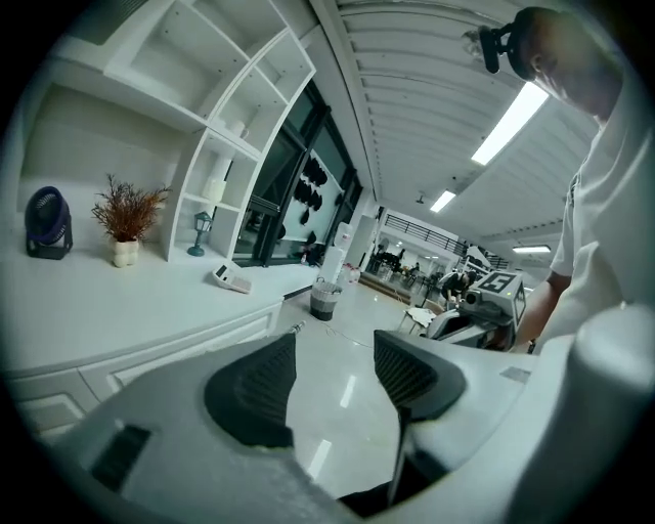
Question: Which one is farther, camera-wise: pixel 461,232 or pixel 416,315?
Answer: Pixel 461,232

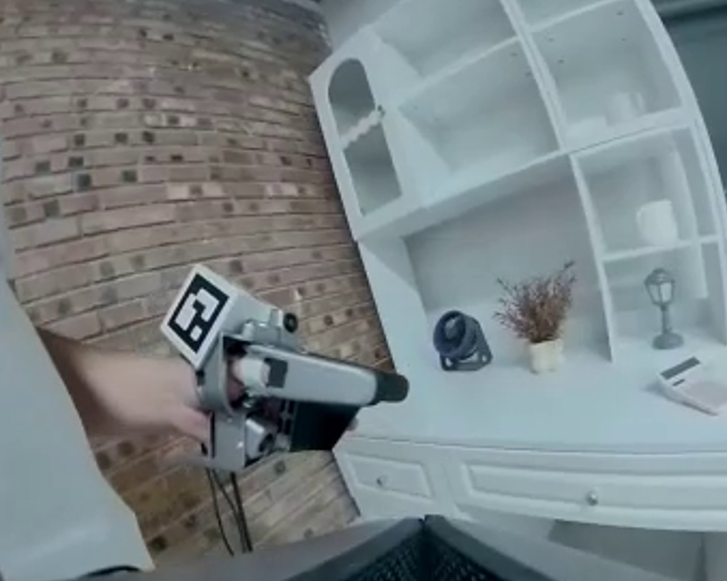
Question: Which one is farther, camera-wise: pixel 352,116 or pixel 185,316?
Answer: Pixel 352,116

